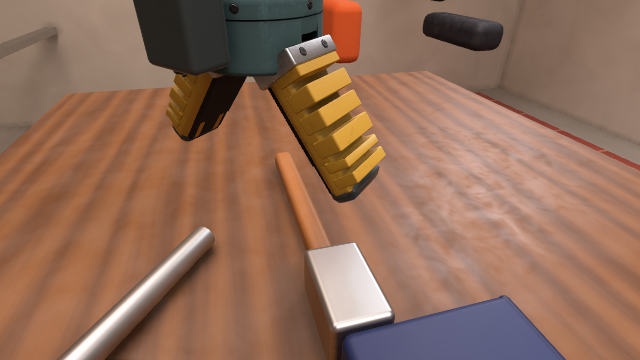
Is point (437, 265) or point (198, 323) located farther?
point (437, 265)

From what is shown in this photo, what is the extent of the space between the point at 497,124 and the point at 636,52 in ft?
8.13

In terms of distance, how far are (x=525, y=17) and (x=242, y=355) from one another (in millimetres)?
3751

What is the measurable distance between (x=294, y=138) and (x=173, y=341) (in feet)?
1.37

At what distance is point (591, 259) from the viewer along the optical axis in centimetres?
38.2

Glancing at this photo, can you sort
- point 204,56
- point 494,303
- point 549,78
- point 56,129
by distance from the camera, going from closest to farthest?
point 204,56 → point 494,303 → point 56,129 → point 549,78

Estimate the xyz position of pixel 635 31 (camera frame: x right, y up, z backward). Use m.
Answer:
(2.082, 0.980, -2.314)

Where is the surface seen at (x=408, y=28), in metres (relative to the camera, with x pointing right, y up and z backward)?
(0.750, 1.283, -2.971)

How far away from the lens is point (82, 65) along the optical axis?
2469 millimetres

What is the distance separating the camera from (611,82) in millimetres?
2497

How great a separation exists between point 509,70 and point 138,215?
146.79 inches

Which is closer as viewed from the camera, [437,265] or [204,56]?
[204,56]

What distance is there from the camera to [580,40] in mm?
2670

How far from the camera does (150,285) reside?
1.028ft

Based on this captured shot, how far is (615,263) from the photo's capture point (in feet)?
1.24

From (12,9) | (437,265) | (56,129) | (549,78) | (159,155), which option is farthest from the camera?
(549,78)

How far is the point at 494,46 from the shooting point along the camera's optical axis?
1.78m

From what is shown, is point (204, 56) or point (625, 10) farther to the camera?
point (625, 10)

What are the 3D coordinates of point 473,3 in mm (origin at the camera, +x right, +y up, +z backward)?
(1320, 1517, -3015)

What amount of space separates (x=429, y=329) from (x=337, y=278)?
7.8cm

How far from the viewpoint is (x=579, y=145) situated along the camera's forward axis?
633mm

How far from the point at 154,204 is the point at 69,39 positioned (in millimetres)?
2609

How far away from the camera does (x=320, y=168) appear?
18.2 cm
